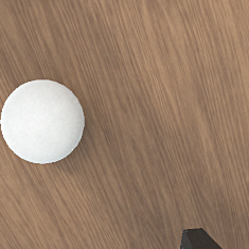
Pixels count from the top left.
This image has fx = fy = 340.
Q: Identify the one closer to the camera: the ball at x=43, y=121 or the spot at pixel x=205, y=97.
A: Pretty sure it's the ball at x=43, y=121.
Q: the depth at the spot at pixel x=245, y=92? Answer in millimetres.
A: It's roughly 249 millimetres from the lens.
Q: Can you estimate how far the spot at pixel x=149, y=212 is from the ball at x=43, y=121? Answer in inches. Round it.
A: Roughly 6 inches.
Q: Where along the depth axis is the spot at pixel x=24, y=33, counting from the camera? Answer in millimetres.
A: Around 227 millimetres.
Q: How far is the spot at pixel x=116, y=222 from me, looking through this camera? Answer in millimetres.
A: Approximately 292 millimetres.
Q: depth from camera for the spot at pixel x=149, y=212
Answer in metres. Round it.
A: It's about 0.29 metres away.
